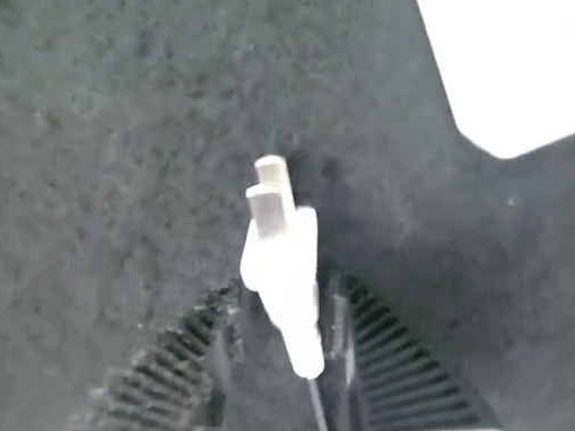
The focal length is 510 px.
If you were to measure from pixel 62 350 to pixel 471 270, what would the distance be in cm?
10.6

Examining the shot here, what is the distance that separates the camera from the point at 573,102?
0.289 feet

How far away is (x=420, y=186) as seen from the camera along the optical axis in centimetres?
11.5

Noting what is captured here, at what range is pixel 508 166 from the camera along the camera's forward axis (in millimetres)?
113

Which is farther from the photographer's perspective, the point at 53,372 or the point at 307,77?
the point at 53,372

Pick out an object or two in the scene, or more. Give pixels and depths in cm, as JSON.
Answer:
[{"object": "white plug", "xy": [278, 244], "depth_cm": 10.5}]

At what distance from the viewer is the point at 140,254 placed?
0.403 ft

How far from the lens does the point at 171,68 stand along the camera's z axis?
10.6cm

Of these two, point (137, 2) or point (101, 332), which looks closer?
point (137, 2)

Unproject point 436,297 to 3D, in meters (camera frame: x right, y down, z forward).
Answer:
(0.037, 0.020, 0.126)

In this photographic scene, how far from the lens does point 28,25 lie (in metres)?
0.104

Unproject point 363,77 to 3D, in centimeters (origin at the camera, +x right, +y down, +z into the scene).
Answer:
(1.6, -2.8, 10.6)

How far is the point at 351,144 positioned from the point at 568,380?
0.288 ft

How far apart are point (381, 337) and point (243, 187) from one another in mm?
44

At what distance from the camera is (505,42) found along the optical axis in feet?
0.280

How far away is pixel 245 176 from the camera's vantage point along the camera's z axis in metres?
0.115

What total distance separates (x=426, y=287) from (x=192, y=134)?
66 millimetres
